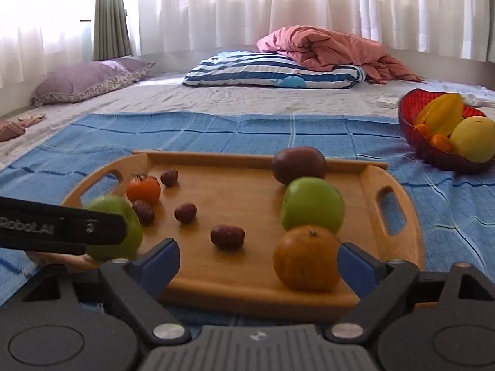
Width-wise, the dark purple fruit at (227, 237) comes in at 3.0cm.
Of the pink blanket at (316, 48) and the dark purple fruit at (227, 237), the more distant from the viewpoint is the pink blanket.
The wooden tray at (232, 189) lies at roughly 37.5cm from the camera.
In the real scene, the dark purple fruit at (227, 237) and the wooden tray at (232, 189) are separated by 11.7cm, point to point.
